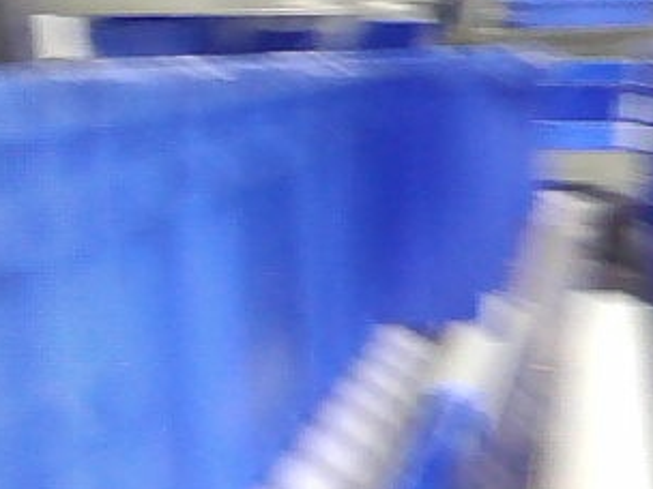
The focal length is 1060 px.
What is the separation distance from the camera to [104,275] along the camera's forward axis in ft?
0.897

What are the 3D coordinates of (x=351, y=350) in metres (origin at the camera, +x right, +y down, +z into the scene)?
(0.013, 0.055, 0.553)

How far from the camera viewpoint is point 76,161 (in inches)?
10.06

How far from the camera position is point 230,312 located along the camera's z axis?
0.368m

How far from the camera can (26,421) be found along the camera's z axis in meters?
0.247

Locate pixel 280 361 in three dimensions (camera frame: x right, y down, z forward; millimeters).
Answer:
(-18, 47, 429)

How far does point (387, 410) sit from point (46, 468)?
296mm

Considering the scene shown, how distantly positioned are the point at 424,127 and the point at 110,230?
1.269ft

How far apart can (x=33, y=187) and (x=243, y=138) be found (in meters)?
0.141

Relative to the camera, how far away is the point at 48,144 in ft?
0.798

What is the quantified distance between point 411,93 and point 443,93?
1.9 cm

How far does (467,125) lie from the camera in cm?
62.9

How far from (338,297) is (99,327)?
0.852 feet

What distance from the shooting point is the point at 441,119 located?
0.635 meters

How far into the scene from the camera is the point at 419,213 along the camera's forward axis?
2.141 ft

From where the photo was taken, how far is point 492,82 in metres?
0.634

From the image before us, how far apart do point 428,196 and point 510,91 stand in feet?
0.287

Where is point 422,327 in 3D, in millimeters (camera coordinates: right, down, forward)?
(59, 51, 655)
